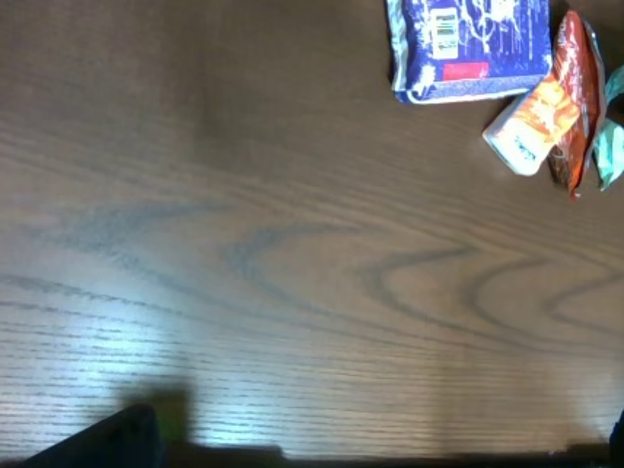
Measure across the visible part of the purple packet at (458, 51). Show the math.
Real size ≈ 12.4 cm
Opposite edges: (394, 51), (550, 51)
Apparent size = 550 - 394 = 156 px
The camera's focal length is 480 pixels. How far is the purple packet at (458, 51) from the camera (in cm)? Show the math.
Distance = focal length * real size / apparent size = 480 * 12.4 / 156 = 38.2 cm
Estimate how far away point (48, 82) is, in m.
0.291
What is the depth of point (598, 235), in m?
0.498
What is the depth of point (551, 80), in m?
0.403
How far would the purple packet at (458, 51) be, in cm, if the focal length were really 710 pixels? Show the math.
Distance = focal length * real size / apparent size = 710 * 12.4 / 156 = 56.4 cm
